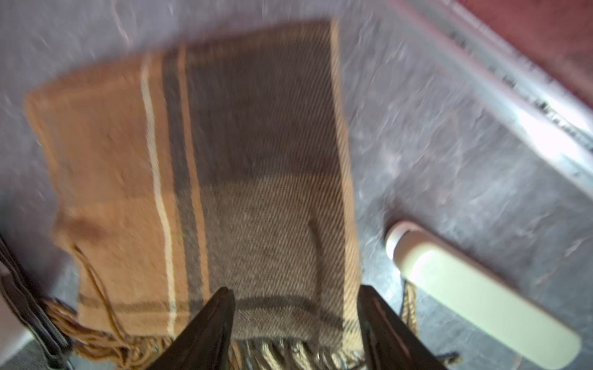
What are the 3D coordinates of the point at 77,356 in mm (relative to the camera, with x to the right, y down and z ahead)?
(-249, 187, 239)

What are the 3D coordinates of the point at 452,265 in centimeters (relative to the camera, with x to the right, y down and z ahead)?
(9.1, 4.4, 11.9)

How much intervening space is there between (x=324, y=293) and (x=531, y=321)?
11.4 cm

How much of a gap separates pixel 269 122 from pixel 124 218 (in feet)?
0.50

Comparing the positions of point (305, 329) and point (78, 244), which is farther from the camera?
point (78, 244)

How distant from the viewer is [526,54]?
0.463ft

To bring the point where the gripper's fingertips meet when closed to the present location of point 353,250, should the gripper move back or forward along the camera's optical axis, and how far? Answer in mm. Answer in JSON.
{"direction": "forward", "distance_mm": 43}

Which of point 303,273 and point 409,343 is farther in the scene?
point 303,273

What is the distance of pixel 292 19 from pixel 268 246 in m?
0.17

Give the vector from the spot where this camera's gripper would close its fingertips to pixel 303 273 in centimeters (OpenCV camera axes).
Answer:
(0.7, 1.0, 5.5)

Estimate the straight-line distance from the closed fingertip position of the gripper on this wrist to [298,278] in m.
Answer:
0.06

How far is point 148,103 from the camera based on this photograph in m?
0.17

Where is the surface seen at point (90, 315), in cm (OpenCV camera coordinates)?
(-19.4, 11.9, 19.9)

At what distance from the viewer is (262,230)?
0.515 ft

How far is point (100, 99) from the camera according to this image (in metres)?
0.18

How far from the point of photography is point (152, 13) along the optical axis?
19.0 centimetres

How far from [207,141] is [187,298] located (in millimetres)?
124

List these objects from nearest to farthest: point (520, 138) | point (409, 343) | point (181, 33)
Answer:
point (409, 343) → point (520, 138) → point (181, 33)

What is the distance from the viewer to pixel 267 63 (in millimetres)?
147

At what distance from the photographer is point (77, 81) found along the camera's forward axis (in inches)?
7.10

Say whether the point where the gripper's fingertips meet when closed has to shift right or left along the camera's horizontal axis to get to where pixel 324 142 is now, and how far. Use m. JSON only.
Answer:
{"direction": "right", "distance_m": 0.021}

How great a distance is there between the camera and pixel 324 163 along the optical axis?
5.60 inches

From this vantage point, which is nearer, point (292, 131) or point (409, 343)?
point (409, 343)

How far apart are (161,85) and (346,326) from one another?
0.706ft

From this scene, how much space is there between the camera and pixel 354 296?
136mm

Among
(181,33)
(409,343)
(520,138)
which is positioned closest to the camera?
(409,343)

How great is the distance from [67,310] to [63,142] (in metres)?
0.19
